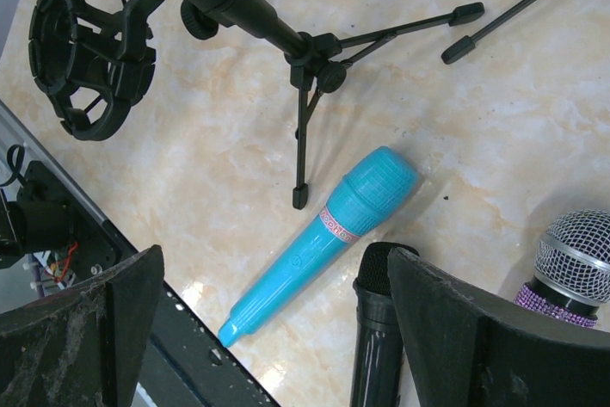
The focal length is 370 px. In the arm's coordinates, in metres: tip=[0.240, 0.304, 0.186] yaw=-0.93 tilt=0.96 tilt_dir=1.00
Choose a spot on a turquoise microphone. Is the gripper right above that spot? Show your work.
Turquoise microphone: at (372, 191)
Spot straight below the gripper: (361, 232)
Error right in the picture ≈ 0.010 m
Error up in the picture ≈ 0.030 m
Picture right, in the arm's axes = (cos(yaw), sin(yaw)) = (cos(-0.93), sin(-0.93)) = (0.598, -0.802)
Picture up, in the arm's axes = (-sin(yaw), cos(yaw)) = (0.802, 0.598)
Move = error right × picture right + error up × picture up = 0.010 × (0.598, -0.802) + 0.030 × (0.802, 0.598) = (0.030, 0.010) m
Target = tip + move = (0.240, 0.304) + (0.030, 0.010) = (0.270, 0.314) m
Distance to move = √(0.030² + 0.010²) = 0.032 m
Lined up (within 0.02 m)? 0.032 ≥ 0.02, so no
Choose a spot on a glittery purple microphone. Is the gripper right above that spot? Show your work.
Glittery purple microphone: at (592, 249)
Spot straight below the gripper: (361, 232)
Error right in the picture ≈ 0.133 m
Error up in the picture ≈ -0.004 m
Picture right, in the arm's axes = (cos(yaw), sin(yaw)) = (cos(-0.93), sin(-0.93)) = (0.598, -0.802)
Picture up, in the arm's axes = (-sin(yaw), cos(yaw)) = (0.802, 0.598)
Move = error right × picture right + error up × picture up = 0.133 × (0.598, -0.802) + (-0.004) × (0.802, 0.598) = (0.076, -0.109) m
Target = tip + move = (0.240, 0.304) + (0.076, -0.109) = (0.316, 0.195) m
Distance to move = √(0.076² + (-0.109)²) = 0.133 m
Lined up (within 0.02 m)? 0.133 ≥ 0.02, so no
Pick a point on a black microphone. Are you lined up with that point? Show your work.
Black microphone: at (379, 344)
Spot straight below the gripper: (361, 232)
Error right in the picture ≈ 0.014 m
Error up in the picture ≈ -0.080 m
Picture right, in the arm's axes = (cos(yaw), sin(yaw)) = (cos(-0.93), sin(-0.93)) = (0.598, -0.802)
Picture up, in the arm's axes = (-sin(yaw), cos(yaw)) = (0.802, 0.598)
Move = error right × picture right + error up × picture up = 0.014 × (0.598, -0.802) + (-0.080) × (0.802, 0.598) = (-0.056, -0.059) m
Target = tip + move = (0.240, 0.304) + (-0.056, -0.059) = (0.184, 0.245) m
Distance to move = √((-0.056)² + (-0.059)²) = 0.081 m
Lined up (within 0.02 m)? 0.081 ≥ 0.02, so no
